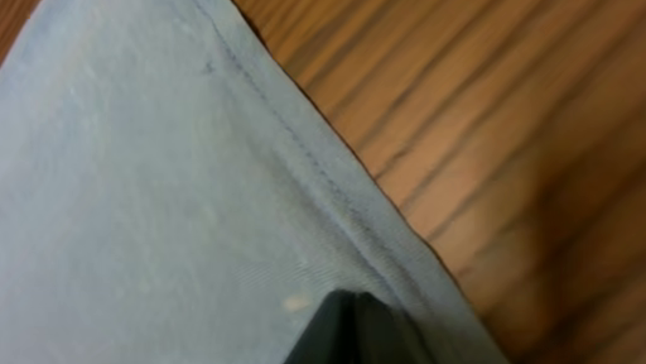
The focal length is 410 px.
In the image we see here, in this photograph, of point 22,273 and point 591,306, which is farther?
point 22,273

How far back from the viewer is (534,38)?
0.085m

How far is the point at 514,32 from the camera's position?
87 mm

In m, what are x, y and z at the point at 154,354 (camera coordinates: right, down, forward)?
(-0.050, 0.052, 0.128)

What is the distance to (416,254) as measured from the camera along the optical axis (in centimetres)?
9.5

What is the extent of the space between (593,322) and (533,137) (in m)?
0.040

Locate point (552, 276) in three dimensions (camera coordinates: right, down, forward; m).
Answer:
(0.048, 0.020, 0.083)

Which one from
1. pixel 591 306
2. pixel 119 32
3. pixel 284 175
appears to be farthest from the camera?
pixel 119 32

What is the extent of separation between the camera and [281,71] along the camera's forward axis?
0.370 feet

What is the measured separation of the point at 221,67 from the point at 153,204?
47 mm

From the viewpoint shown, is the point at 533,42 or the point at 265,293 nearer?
the point at 533,42

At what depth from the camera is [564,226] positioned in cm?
8.2

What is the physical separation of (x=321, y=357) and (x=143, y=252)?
8.8cm

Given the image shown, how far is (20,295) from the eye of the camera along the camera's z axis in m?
0.156

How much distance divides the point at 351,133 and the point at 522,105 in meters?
0.041

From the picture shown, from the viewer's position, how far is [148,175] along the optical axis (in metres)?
0.132

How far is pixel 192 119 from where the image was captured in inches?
4.94

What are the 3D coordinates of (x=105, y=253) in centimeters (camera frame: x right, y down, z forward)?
(-7.1, 2.3, 13.9)

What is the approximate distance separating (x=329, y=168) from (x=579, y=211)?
5.7 centimetres

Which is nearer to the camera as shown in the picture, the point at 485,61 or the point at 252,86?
the point at 485,61

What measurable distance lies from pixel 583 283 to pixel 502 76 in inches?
1.84

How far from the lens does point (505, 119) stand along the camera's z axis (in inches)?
3.47

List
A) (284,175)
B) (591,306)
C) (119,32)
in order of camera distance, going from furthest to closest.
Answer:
1. (119,32)
2. (284,175)
3. (591,306)
